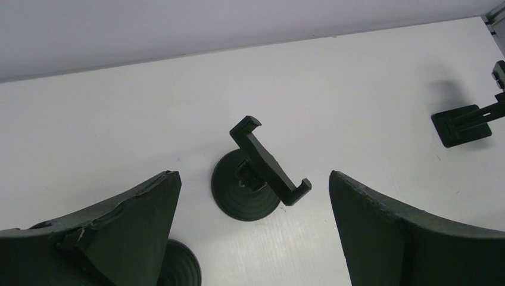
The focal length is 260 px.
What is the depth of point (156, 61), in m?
0.451
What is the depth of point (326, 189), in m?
0.427
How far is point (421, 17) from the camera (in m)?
0.575
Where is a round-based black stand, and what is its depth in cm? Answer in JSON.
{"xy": [246, 205], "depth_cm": 38.6}
